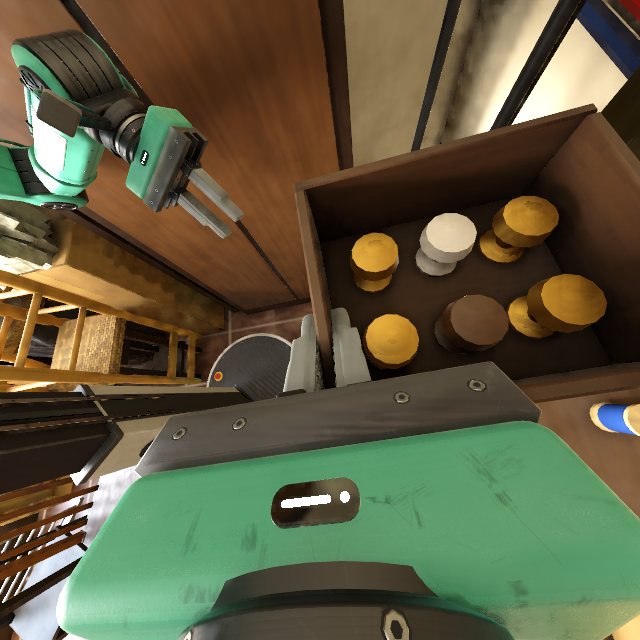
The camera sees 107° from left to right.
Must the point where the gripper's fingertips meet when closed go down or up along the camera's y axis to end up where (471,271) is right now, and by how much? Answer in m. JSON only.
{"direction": "up", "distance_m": 0.041}

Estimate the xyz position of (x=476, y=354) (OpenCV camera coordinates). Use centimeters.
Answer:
(11.2, 2.5, 16.9)

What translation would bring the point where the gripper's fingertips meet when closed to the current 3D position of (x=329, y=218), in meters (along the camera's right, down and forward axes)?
(0.003, -0.084, 0.025)

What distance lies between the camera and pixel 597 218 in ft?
0.478

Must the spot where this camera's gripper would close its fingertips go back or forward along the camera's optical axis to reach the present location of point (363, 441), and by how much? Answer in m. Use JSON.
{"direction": "back", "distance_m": 0.104}

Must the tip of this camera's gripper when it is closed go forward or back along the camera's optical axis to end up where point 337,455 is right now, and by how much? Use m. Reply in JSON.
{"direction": "back", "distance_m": 0.107}

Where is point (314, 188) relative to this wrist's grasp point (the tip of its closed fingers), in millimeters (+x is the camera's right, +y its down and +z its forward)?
(-9, -92, -4)

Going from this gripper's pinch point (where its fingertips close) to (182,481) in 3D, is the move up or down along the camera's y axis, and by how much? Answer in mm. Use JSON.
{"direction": "down", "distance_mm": 40}

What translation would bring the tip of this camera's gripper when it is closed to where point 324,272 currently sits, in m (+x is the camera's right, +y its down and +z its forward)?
(-0.001, -0.041, 0.026)

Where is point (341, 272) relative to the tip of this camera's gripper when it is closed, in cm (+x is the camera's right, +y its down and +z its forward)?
(1.4, -4.4, 4.0)

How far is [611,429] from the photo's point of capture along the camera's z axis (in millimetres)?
257

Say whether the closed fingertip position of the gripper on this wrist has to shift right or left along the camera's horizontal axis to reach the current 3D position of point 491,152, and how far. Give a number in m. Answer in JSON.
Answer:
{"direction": "right", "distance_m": 0.109}

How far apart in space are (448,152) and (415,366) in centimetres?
14.4

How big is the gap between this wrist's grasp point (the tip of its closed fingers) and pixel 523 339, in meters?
0.140

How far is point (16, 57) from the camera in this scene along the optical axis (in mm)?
235

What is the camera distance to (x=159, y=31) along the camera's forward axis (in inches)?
15.02

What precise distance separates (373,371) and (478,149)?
164 mm

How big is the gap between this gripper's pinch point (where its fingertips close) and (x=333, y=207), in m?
0.090

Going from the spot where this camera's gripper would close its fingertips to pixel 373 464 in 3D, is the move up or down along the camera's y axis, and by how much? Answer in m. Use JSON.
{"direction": "down", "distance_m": 0.031}

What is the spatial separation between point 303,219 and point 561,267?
0.194m
